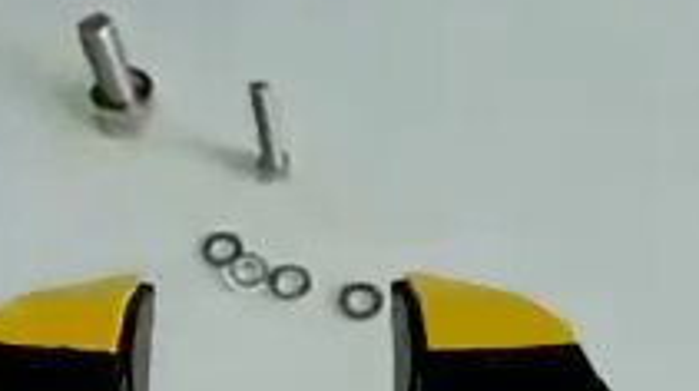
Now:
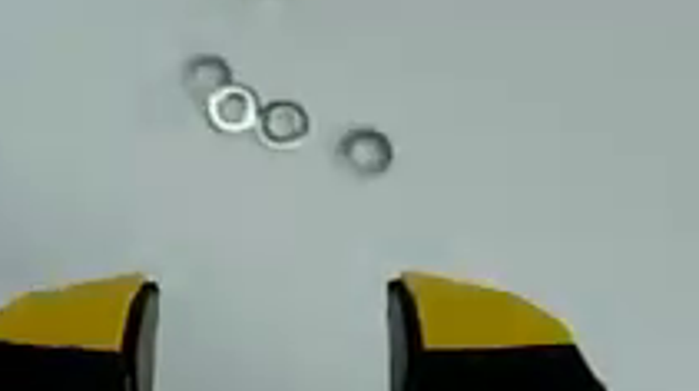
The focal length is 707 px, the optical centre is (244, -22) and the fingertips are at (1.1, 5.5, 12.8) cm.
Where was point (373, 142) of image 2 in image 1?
[366, 292]
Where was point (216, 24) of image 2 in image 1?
[227, 208]
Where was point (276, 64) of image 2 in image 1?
[280, 236]
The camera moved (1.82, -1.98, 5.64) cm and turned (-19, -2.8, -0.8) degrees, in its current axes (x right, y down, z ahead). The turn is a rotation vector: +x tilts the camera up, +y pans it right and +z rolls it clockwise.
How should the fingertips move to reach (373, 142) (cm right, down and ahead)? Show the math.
Match in image 1: (366, 292)
Lens distortion: too large to triangulate
Depth ≈ 24.3 cm
Right of the camera ≈ 4.6 cm
Down from the camera ≈ 5.8 cm
From the fingertips = (right, down, depth) - fingertips = (4.6, 5.8, 24.3) - (1.1, 5.5, 12.8) = (3.5, 0.3, 11.5) cm
Would the fingertips close on that exact spot? no
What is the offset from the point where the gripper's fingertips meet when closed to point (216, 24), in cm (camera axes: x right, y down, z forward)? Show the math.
Match in image 1: (227, 208)
Lens distortion: too large to triangulate
Depth ≈ 28.2 cm
Right of the camera = (x - centre x) · depth / focal length = (216 - 244) · 28.2 / 707 = -1.1 cm
Down from the camera = (y - centre y) · depth / focal length = (24 - (-22)) · 28.2 / 707 = 1.8 cm
From the fingertips = (right, down, depth) - fingertips = (-1.1, 1.8, 28.2) - (1.1, 5.5, 12.8) = (-2.2, -3.7, 15.4) cm
Would the fingertips close on that exact spot? no
